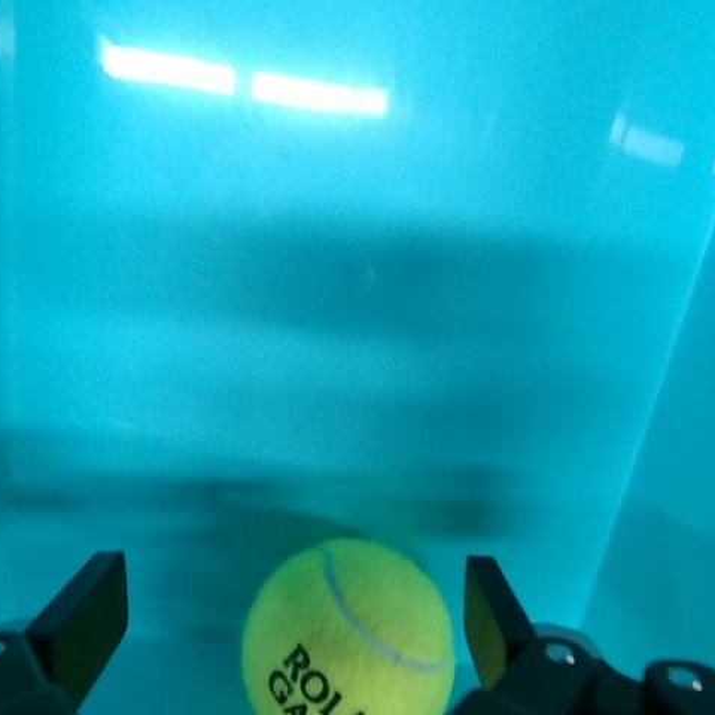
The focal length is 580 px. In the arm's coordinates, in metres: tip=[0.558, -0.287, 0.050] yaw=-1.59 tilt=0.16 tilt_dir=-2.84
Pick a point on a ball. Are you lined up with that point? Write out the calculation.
Ball: pixel (352, 633)
Where the gripper would land: (301, 492)
Gap right in the picture ≈ 0.015 m
Gap up in the picture ≈ -0.025 m
Picture right, in the arm's axes = (cos(yaw), sin(yaw)) = (cos(-1.59), sin(-1.59)) = (-0.019, -1.000)
Picture up, in the arm's axes = (-sin(yaw), cos(yaw)) = (1.000, -0.019)
Move = gap right * picture right + gap up * picture up = 0.015 * (-0.019, -1.000) + (-0.025) * (1.000, -0.019) = (-0.025, -0.015) m
Target = tip + move = (0.558, -0.287) + (-0.025, -0.015) = (0.533, -0.302) m
Length of the move = sqrt((-0.025)^2 + (-0.015)^2) = 0.029 m
Lined up (within 0.02 m)? 0.029 >= 0.02, so no
